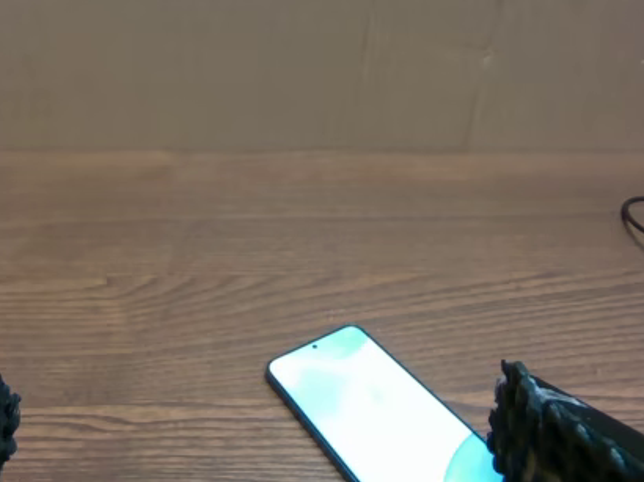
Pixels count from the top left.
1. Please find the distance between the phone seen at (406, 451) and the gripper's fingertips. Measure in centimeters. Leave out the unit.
20.9
